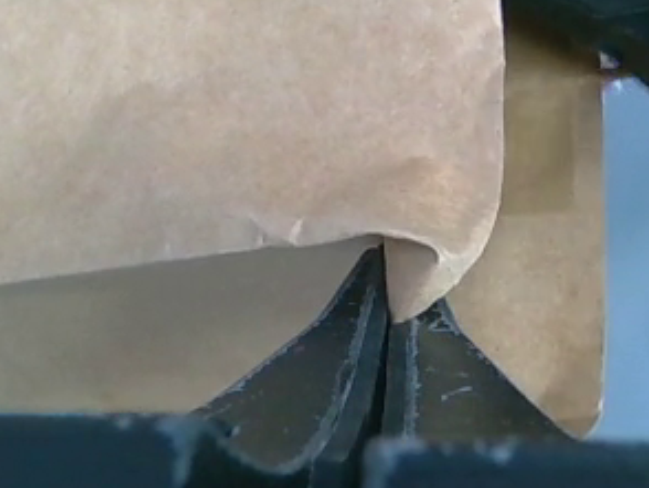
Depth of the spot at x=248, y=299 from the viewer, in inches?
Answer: about 6.4 in
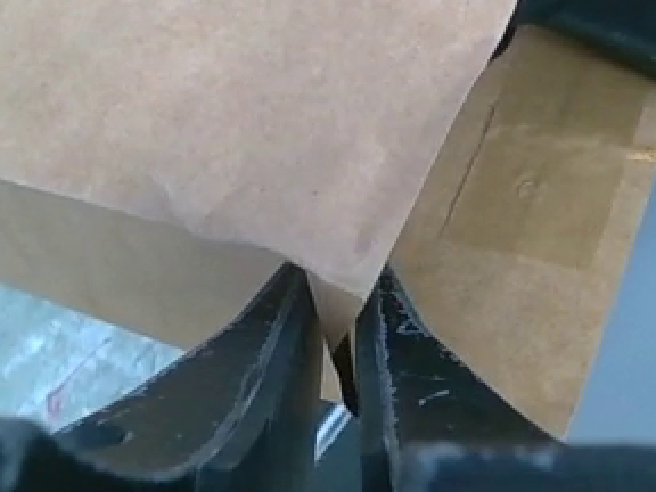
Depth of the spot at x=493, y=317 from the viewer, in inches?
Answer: about 9.3 in
